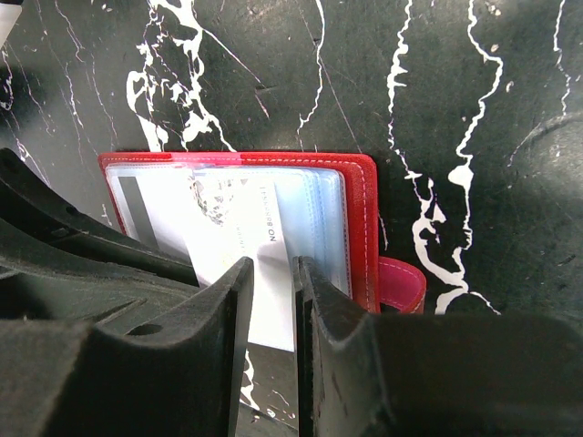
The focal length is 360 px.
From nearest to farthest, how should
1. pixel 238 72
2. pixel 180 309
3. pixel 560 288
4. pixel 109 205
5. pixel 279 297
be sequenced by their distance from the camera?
pixel 180 309, pixel 560 288, pixel 238 72, pixel 279 297, pixel 109 205

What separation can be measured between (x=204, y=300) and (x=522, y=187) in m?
0.096

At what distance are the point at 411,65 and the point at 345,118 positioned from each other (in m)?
0.027

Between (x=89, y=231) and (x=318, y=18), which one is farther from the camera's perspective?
(x=89, y=231)

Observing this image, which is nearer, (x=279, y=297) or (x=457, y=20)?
(x=457, y=20)

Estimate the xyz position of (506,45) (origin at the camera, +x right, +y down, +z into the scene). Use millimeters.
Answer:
(56, -46, 92)

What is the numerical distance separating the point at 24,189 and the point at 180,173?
70mm

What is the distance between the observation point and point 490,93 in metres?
0.099

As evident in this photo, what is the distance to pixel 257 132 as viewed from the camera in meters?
0.145

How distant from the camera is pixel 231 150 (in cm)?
15.6

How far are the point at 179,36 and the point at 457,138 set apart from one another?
11.4 centimetres

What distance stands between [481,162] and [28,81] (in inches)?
9.88

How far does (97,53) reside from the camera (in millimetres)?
173

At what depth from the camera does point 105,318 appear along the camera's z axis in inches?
6.38

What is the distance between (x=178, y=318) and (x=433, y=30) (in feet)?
0.333

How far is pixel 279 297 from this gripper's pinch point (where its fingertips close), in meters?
0.023

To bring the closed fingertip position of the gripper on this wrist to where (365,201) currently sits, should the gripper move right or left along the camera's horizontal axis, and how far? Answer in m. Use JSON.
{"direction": "right", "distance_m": 0.034}

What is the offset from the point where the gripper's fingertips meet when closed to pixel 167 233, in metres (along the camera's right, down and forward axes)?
(-0.057, -0.011, 0.036)

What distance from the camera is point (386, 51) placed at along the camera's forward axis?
0.354 ft

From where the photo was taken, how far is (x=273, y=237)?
0.149m

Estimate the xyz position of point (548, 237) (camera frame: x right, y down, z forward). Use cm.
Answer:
(7.7, 0.5, 10.6)

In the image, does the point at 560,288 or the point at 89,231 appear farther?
the point at 89,231

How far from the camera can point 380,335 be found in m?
0.038

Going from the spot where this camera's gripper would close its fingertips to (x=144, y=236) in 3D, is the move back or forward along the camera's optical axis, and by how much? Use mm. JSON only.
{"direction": "forward", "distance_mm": 47}

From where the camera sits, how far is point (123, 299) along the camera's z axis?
0.163m

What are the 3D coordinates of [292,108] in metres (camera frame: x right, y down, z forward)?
(0.000, -0.042, 0.132)

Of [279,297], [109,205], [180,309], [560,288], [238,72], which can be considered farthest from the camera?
[109,205]
